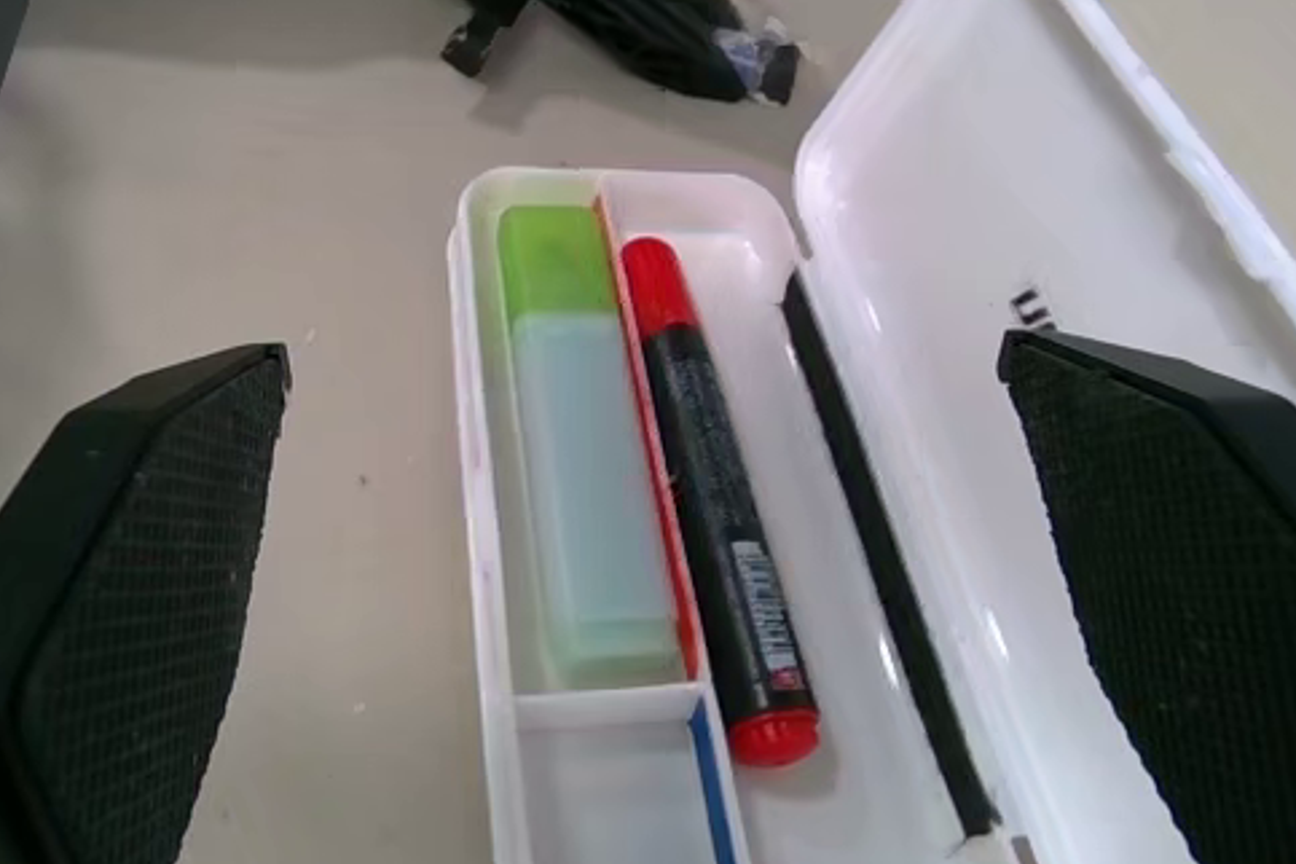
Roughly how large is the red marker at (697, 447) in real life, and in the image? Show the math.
Physical size: about 12.4 cm
Edges: (640, 239), (784, 764)
Apparent size = sqrt((784 - 640)^2 + (764 - 239)^2) = 544 px
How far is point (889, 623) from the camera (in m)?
0.222
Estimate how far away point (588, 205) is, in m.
0.277
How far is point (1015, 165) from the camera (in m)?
0.218
